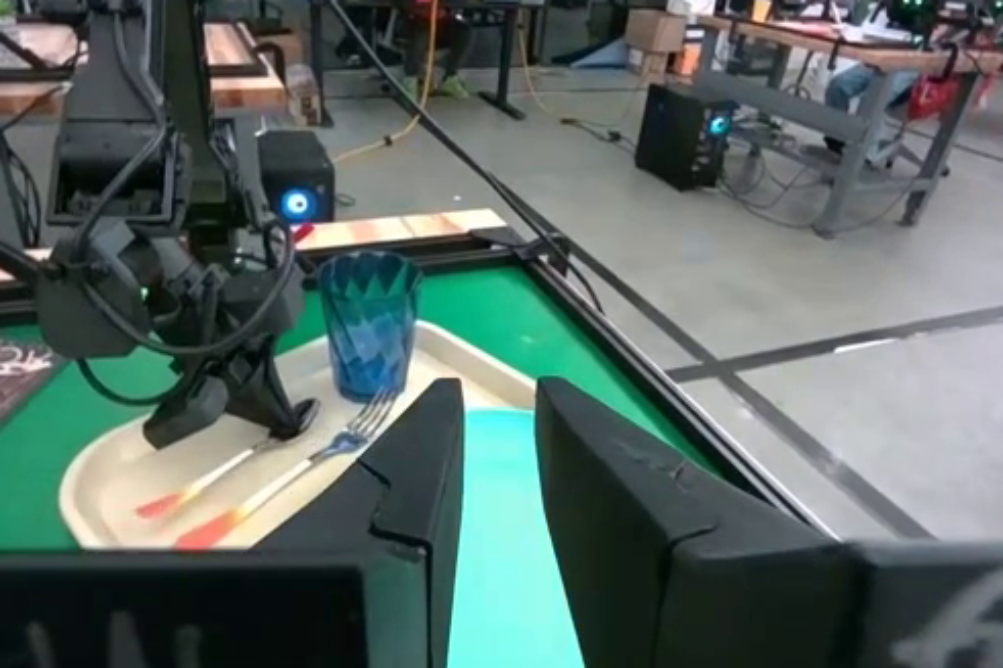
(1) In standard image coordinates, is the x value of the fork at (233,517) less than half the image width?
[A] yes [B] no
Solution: A
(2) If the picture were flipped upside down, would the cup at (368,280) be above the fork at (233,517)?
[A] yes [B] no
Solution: B
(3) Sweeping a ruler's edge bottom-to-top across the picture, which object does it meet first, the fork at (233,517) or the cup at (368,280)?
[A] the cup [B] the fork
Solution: B
